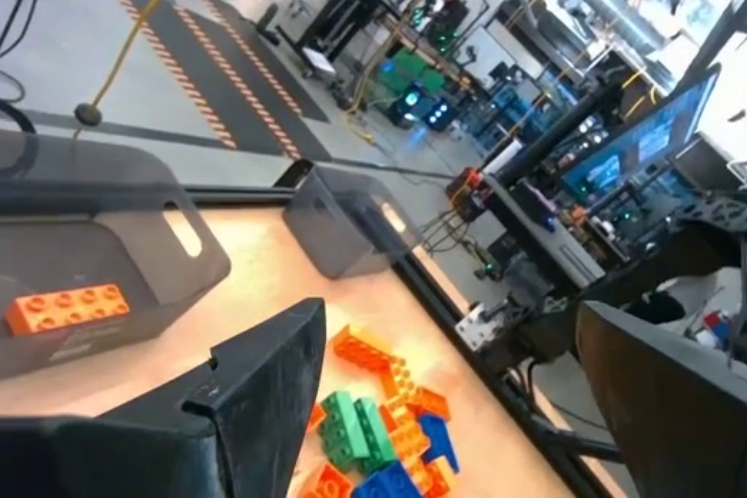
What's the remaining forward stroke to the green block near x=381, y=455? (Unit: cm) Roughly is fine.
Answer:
23
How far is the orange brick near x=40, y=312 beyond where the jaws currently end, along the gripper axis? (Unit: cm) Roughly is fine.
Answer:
17
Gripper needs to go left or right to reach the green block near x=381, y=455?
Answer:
left
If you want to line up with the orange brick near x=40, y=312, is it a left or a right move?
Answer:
left
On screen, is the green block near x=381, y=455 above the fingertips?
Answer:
no
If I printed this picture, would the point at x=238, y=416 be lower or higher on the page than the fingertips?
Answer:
lower
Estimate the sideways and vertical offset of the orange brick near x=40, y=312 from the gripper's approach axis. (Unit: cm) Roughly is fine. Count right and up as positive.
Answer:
(-25, -9)
